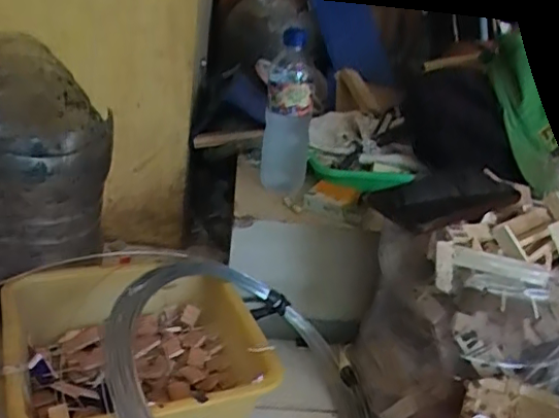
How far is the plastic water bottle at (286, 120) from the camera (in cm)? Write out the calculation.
Edges: (296, 26), (283, 194)
Physical span ≈ 23.5 cm
Span in the image = √((296 - 283)² + (194 - 26)²) = 169 px
Focal length ≈ 600 px
Distance from the camera = focal length · physical span / span in the image = 600 · 23.5 / 169 = 83.4 cm
